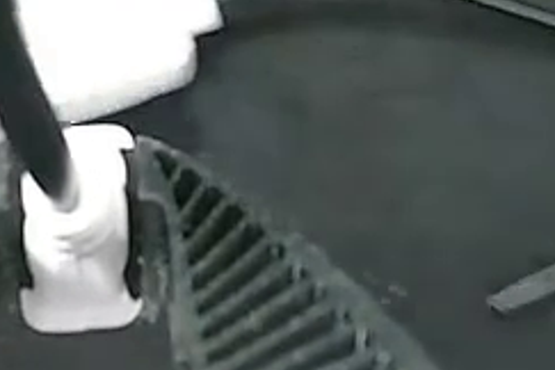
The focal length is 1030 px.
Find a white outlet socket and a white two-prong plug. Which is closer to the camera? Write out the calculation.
White outlet socket: at (60, 37), depth ≈ 19.3 cm
White two-prong plug: at (74, 250), depth ≈ 12.3 cm
Comparison: 12.3 < 19.3
Closer to the camera: white two-prong plug
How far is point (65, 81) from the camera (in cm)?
19.0
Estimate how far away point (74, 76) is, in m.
0.191
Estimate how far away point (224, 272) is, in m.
0.107
